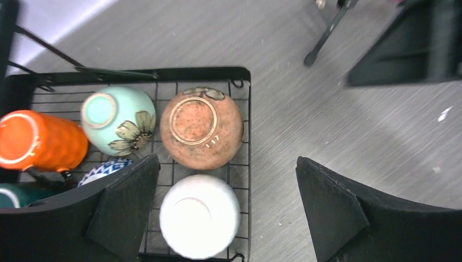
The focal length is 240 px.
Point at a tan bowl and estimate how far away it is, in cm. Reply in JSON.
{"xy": [201, 120], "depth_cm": 32.1}
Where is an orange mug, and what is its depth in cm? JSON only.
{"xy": [43, 141], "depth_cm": 32.4}
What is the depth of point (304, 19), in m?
0.432
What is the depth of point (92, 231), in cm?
7.8
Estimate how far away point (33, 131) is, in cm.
32.2
